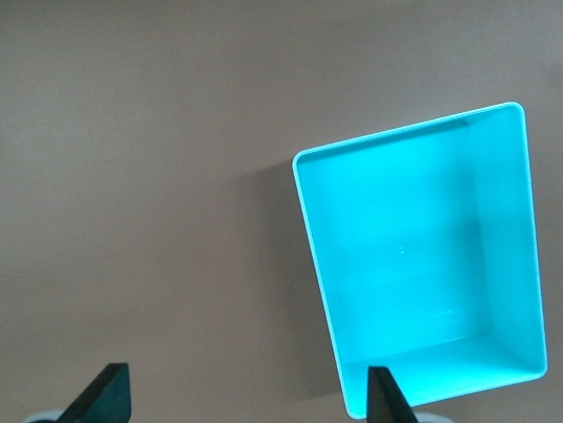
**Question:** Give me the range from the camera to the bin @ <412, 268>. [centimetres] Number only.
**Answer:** 54.0

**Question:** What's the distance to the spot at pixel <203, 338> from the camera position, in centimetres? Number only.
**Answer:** 54.8

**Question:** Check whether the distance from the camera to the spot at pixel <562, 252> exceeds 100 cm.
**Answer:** No

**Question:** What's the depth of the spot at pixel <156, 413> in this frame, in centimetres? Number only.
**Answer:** 56.5

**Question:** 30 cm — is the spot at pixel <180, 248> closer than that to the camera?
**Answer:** No

